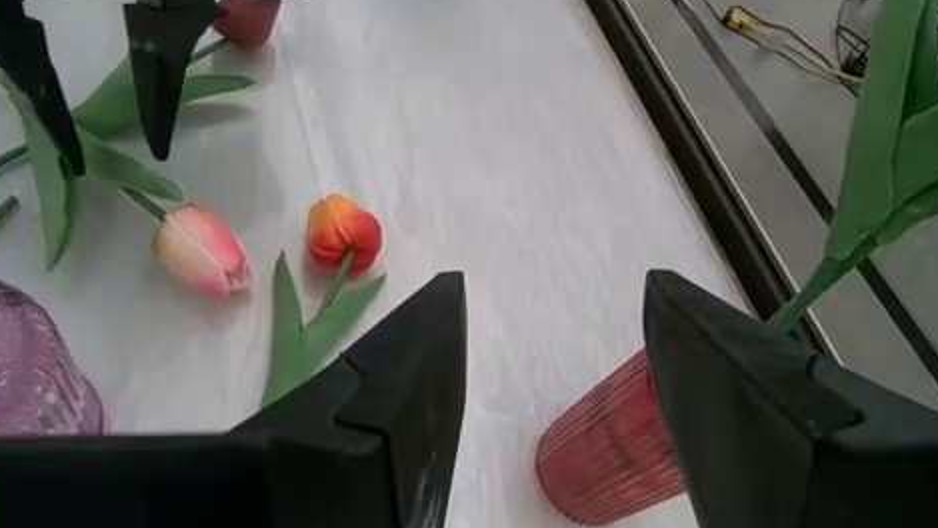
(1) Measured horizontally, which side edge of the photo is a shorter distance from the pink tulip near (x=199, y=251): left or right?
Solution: left
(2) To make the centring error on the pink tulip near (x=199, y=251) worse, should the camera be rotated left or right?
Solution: right
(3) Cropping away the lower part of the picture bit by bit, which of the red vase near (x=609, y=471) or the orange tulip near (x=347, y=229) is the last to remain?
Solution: the orange tulip
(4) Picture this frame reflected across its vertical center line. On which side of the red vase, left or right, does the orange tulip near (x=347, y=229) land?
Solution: right
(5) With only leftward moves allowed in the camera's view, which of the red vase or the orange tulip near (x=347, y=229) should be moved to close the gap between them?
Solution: the red vase
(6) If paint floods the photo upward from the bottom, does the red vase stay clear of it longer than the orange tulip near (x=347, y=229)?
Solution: no
